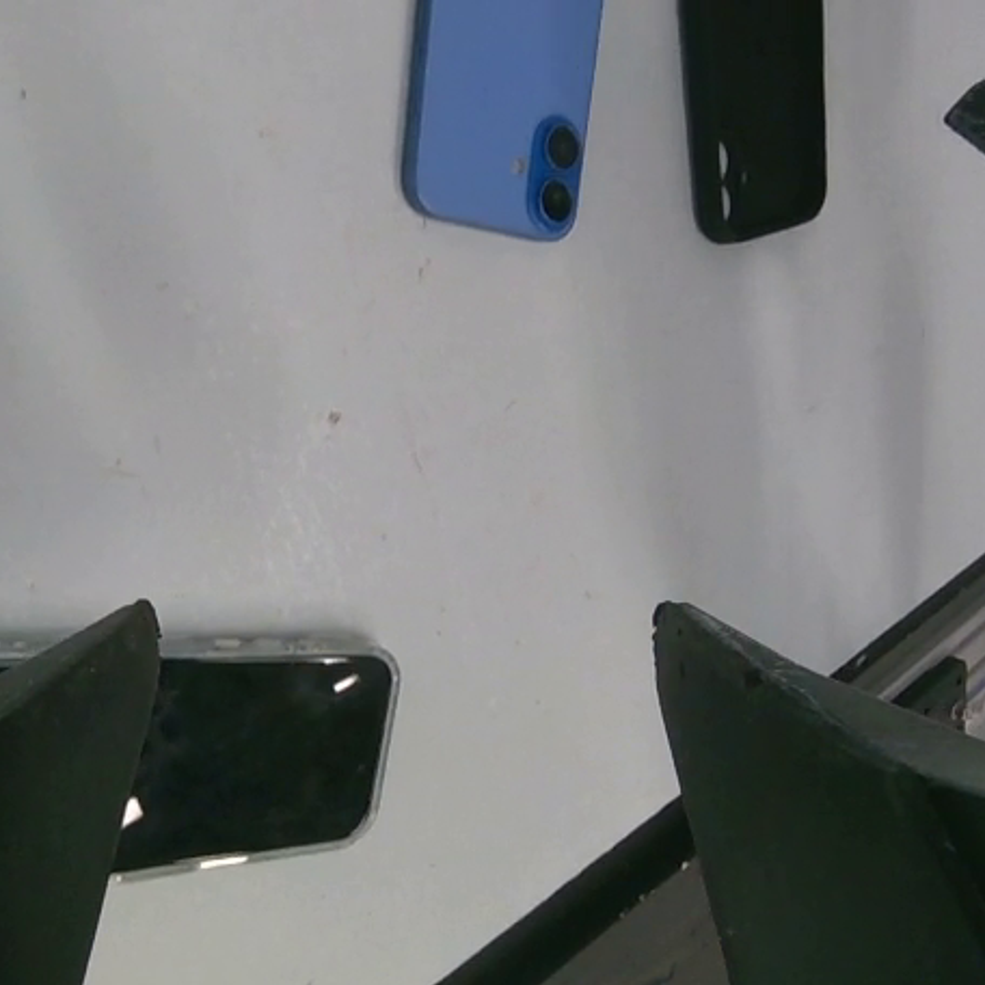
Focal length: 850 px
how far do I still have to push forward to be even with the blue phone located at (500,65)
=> Around 211 millimeters forward.
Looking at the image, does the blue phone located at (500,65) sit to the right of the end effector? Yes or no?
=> Yes.
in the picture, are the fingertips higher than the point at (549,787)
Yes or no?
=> Yes.
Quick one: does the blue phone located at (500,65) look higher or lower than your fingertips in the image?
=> The blue phone located at (500,65) is higher in the image.
